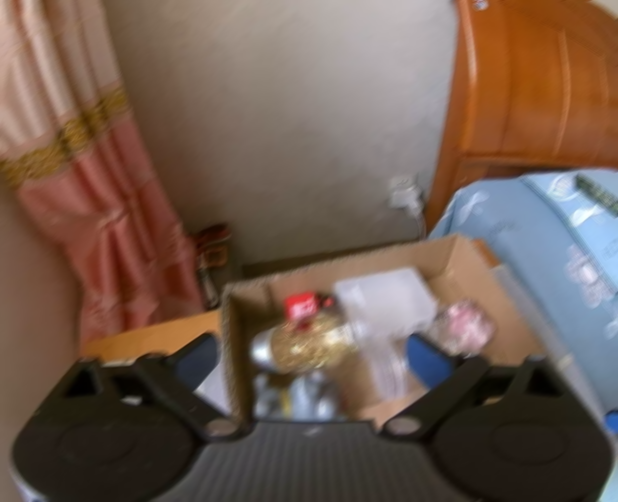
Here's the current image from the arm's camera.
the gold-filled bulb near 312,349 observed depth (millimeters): 235
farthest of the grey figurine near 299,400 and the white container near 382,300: white container
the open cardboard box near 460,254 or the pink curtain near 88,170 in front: open cardboard box
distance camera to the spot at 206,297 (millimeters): 723
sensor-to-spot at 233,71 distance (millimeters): 592
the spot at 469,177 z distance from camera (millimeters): 670
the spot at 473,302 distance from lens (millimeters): 293
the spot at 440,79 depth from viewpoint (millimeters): 673
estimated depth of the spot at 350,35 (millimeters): 577
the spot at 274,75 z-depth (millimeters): 621
